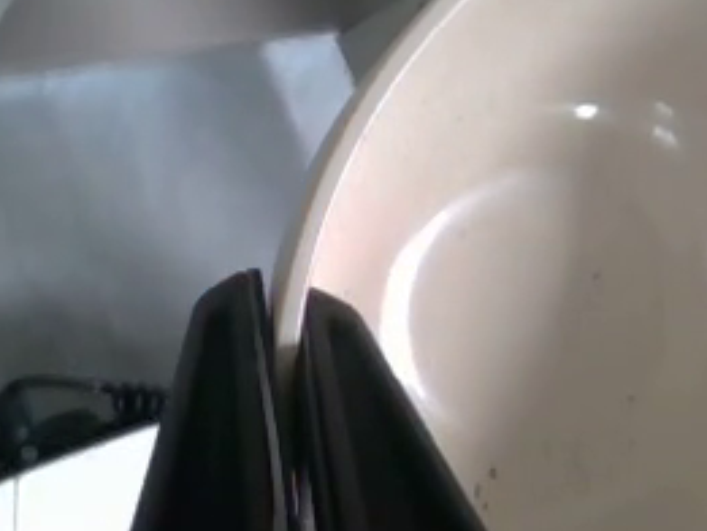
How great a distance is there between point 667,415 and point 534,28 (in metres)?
0.082

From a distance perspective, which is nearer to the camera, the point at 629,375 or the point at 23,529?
the point at 629,375

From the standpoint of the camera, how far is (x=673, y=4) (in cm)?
15.1

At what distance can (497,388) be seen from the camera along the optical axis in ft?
0.565

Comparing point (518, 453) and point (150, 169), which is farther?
point (150, 169)

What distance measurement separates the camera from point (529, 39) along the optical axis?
0.480 feet

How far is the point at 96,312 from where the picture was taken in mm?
773

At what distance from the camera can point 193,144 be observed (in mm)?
849

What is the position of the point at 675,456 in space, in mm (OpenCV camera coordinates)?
(62, 38, 181)

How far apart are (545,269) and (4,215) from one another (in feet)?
2.142

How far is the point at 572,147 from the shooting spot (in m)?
0.168

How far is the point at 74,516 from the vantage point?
1.648 feet

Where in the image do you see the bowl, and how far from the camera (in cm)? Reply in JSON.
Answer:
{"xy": [702, 318], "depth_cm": 18.1}

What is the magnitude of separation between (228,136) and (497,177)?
734 millimetres

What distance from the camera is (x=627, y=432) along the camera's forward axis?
18.0 cm

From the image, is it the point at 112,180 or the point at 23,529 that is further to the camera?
the point at 112,180

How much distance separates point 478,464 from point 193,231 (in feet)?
2.290

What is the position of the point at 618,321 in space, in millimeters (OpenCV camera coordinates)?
(50, 11, 179)
